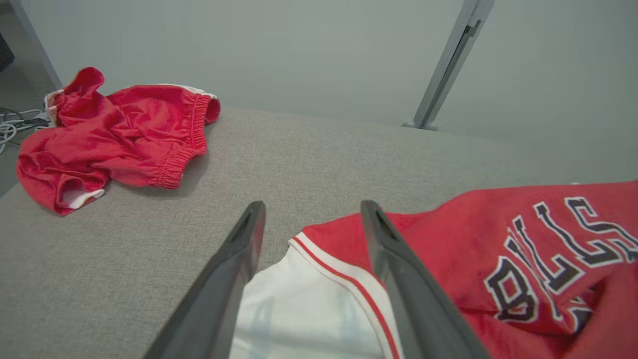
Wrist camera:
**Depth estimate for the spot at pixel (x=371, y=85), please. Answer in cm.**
It's 62.0 centimeters away.

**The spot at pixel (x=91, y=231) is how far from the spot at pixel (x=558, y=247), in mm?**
approx 382 millimeters

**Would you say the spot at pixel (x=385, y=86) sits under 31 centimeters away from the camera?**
No.

